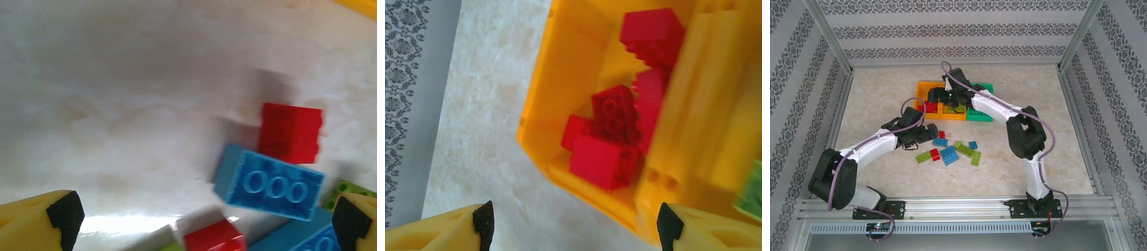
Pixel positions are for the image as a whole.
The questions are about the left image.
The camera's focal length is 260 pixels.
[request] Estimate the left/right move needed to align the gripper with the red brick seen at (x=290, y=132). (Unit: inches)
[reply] right: 1.8 in
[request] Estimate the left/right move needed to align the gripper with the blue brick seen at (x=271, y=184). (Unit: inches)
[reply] right: 1.5 in
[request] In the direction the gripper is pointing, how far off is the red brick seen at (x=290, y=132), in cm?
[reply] roughly 5.4 cm
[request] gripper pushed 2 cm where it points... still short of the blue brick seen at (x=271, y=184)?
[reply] yes
